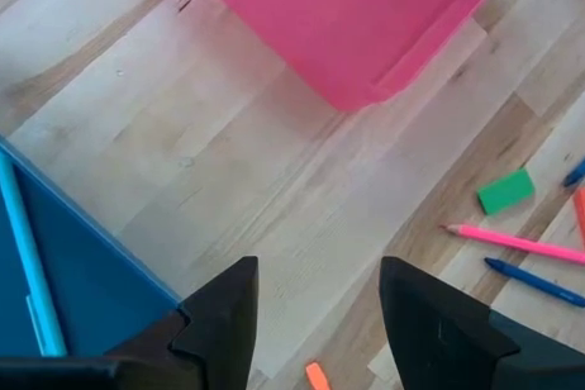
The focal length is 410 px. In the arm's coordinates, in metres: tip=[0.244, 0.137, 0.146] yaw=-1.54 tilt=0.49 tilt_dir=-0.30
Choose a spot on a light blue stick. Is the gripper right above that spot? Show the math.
Light blue stick: at (25, 266)
Going straight down, the gripper lands at: (263, 264)
Error right in the picture: about -0.139 m
Error up in the picture: about -0.001 m
Picture right, in the arm's axes = (cos(yaw), sin(yaw)) = (cos(-1.54), sin(-1.54)) = (0.031, -1.000)
Picture up, in the arm's axes = (-sin(yaw), cos(yaw)) = (1.000, 0.031)
Move = error right * picture right + error up * picture up = -0.139 * (0.031, -1.000) + (-0.001) * (1.000, 0.031) = (-0.005, 0.139) m
Target = tip + move = (0.244, 0.137) + (-0.005, 0.139) = (0.239, 0.276) m
Length of the move = sqrt((-0.005)^2 + 0.139^2) = 0.139 m
Lined up (within 0.02 m)? 0.139 >= 0.02, so no
